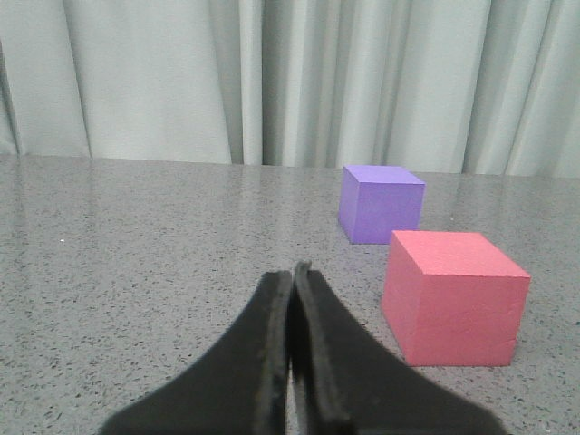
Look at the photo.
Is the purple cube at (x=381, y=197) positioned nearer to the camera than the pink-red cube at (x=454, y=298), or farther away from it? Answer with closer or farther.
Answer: farther
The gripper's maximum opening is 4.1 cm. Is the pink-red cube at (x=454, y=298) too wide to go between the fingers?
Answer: yep
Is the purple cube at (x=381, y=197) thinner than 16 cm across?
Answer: yep
